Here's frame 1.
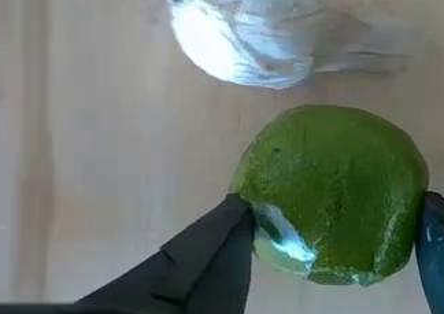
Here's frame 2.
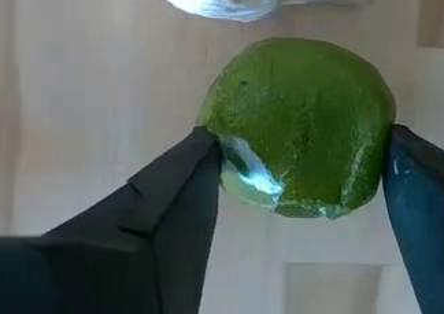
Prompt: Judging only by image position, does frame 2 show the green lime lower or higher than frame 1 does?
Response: higher

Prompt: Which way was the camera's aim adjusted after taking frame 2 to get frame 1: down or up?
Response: up

